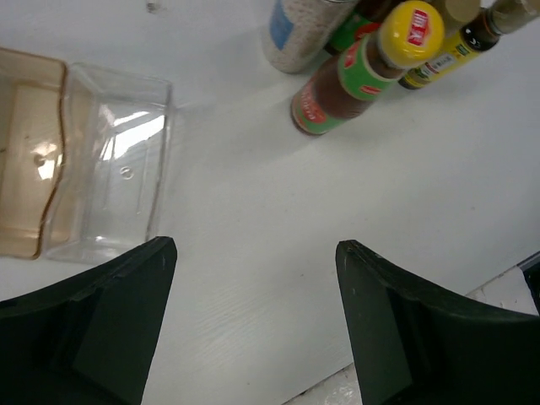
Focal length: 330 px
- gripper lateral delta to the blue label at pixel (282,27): Right 1.8 centimeters
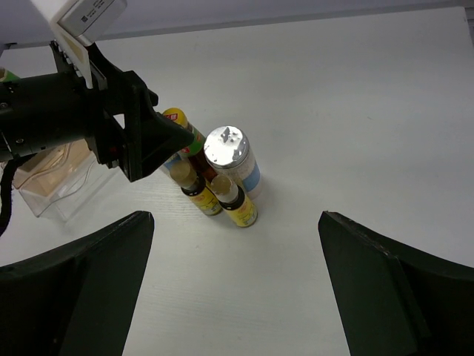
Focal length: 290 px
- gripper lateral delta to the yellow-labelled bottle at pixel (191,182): Left 5.6 centimeters
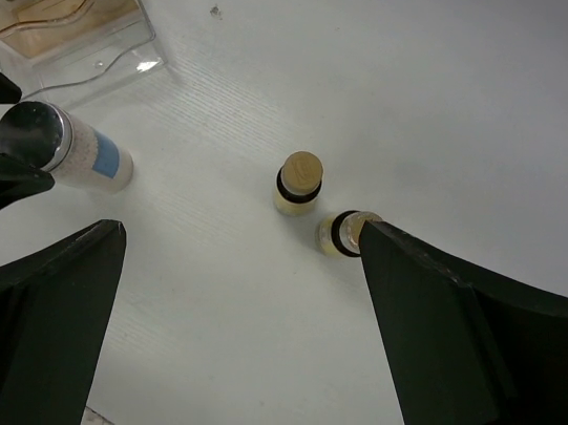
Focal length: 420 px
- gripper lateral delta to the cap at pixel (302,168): Right 4.3 centimeters
